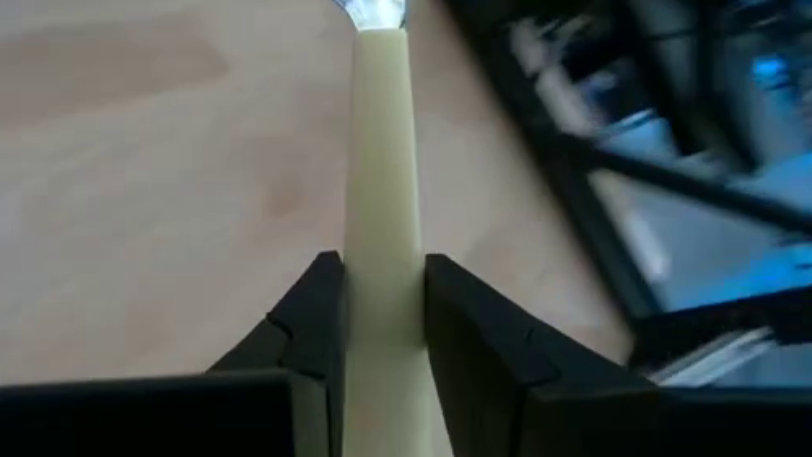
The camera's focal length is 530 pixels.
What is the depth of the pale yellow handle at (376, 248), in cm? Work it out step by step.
Physical size ≈ 1.5 cm
Edge pixels: (345, 248), (420, 248)
Apparent size = 420 − 345 = 75 px
Distance = focal length × physical size / apparent size = 530 × 1.5 / 75 = 10.6 cm
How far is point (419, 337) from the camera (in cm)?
10.3
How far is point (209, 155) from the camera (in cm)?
29.6
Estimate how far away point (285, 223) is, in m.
0.312
